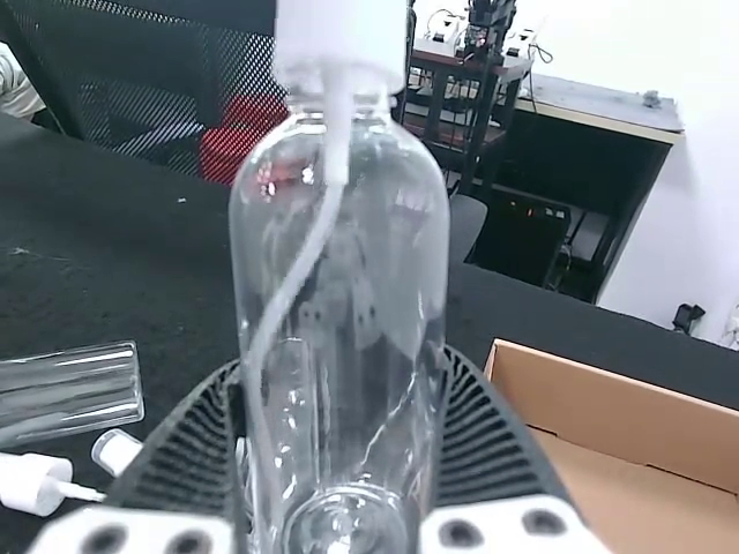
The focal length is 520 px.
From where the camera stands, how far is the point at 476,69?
52.77 inches

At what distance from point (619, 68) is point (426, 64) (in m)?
0.715

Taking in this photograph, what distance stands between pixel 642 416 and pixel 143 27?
0.681m

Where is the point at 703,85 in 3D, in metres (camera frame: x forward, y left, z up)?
(1.507, -0.978, 0.534)

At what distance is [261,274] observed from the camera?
129mm

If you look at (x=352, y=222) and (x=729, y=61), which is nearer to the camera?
(x=352, y=222)

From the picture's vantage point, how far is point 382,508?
13.9cm

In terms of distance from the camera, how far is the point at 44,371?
1.042ft

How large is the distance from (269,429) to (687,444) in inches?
12.06

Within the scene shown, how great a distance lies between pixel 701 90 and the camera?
1.514m

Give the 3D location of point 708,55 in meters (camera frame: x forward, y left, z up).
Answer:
(1.488, -0.982, 0.614)

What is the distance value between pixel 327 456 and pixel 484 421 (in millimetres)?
42

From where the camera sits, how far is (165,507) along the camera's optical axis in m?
0.102

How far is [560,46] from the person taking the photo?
1.746m

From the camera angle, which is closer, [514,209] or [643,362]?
[643,362]

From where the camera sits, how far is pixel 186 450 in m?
0.117

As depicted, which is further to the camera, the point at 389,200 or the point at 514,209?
the point at 514,209

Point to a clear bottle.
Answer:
(341, 266)
